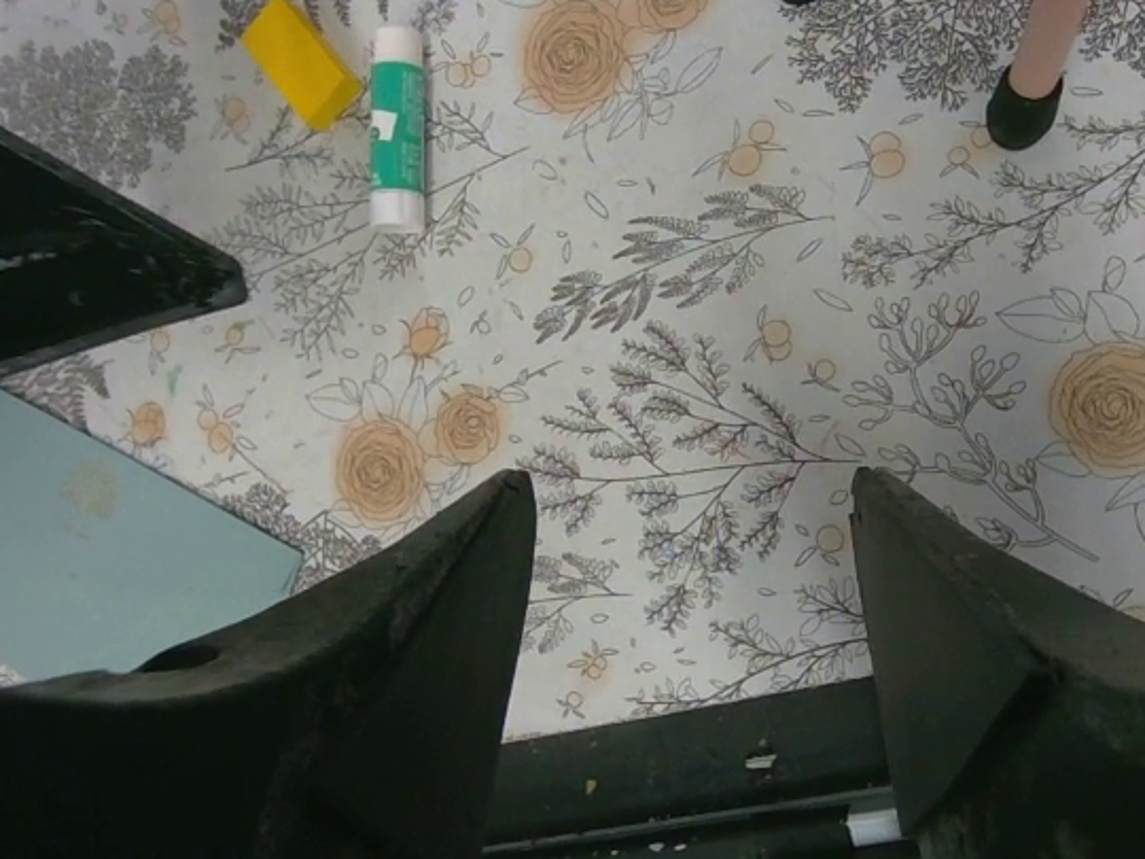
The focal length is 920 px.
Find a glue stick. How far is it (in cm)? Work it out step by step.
Location: (397, 83)
Opposite edges: (399, 26), (399, 232)
Span in the image = 232 − 26 = 206 px
True span ≈ 7.6 cm
Distance from the camera = focal length × true span ÷ span in the image = 920 × 7.6 ÷ 206 = 33.9 cm
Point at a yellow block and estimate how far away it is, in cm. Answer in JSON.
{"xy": [285, 41], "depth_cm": 35.5}
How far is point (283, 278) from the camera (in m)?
0.37
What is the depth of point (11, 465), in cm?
40.4
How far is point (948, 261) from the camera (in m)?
0.29
